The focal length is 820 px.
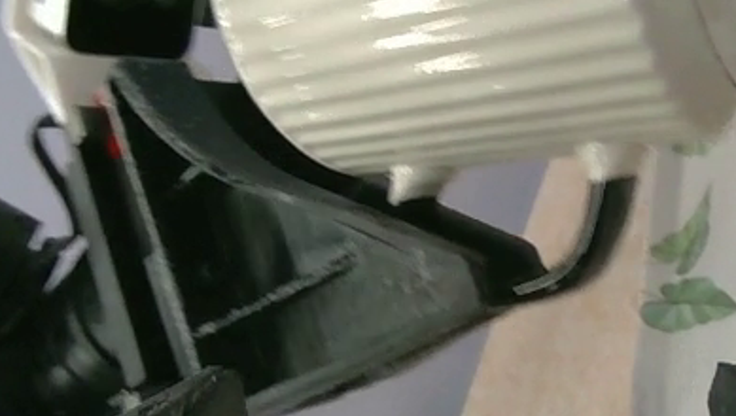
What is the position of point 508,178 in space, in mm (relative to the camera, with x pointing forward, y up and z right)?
(712, 26, 124)

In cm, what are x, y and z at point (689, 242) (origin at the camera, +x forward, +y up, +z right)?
(45.4, -2.0, 18.7)

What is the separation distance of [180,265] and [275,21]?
7.9cm

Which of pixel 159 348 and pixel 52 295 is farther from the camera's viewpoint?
pixel 52 295

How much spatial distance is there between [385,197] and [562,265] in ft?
0.16

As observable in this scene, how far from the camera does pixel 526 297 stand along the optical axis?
0.18 metres

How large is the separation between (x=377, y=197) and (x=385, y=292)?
2.9 centimetres

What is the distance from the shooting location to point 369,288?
0.18 m

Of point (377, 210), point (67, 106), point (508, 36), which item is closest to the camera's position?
point (508, 36)

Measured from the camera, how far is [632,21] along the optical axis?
0.390ft

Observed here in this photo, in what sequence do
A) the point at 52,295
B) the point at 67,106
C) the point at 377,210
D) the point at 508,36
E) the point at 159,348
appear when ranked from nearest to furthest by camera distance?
the point at 508,36 < the point at 377,210 < the point at 159,348 < the point at 67,106 < the point at 52,295

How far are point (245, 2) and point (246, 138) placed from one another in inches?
2.60

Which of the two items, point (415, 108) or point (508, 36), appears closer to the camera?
point (508, 36)

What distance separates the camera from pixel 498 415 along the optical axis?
24.69 inches

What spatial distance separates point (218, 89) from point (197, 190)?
36 millimetres

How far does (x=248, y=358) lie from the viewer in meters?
0.20

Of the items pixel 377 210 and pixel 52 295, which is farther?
pixel 52 295

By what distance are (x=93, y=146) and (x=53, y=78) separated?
26 mm

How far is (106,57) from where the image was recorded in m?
0.25

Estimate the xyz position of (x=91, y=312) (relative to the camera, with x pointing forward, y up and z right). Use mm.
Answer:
(249, -31, -78)

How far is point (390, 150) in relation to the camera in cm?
16.7

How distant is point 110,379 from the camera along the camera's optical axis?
0.25 m

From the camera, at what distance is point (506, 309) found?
17.5 cm
